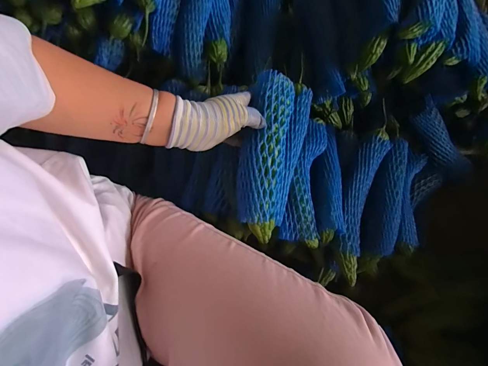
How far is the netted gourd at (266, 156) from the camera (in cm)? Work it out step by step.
Edges: (281, 72), (254, 234)
True size ≈ 24.6 cm
Size in the image = √((281 − 254)² + (234 − 72)²) = 164 px
Focal length ≈ 290 px
Depth = focal length × true size ÷ size in the image = 290 × 24.6 ÷ 164 = 43.5 cm
